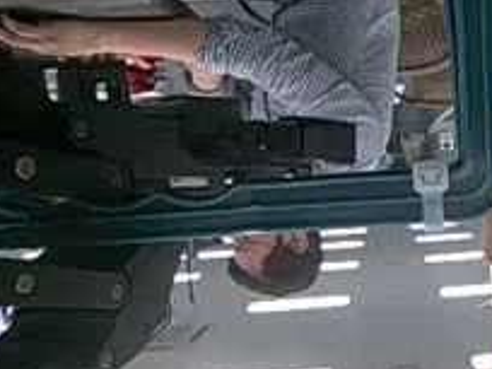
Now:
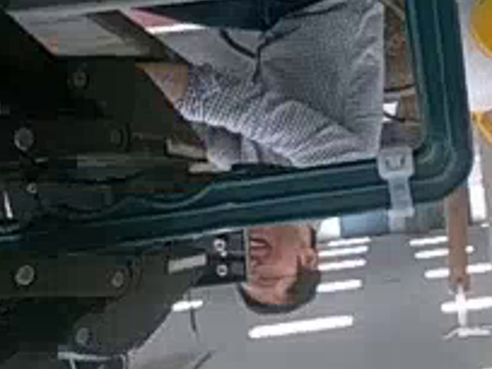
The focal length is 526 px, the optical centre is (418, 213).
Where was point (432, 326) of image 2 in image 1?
[431, 309]
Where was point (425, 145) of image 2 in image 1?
moved
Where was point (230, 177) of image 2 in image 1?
moved
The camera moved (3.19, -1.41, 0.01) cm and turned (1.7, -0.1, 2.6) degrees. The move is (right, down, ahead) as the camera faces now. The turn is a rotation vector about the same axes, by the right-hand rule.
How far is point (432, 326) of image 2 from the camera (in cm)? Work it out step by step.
In image 1: (431, 309)
Lens distortion: small
Without the rotation = (431, 309) rotated by (-1.7, 0.1, -2.6) degrees = (437, 325)
Shift in x = 437 − 432 = 5 px, too small to triangulate
Depth by eye ≈ 381.6 cm
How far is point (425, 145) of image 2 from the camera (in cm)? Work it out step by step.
In image 1: it moved, so can't triangulate
Depth by eye ≈ 12.6 cm
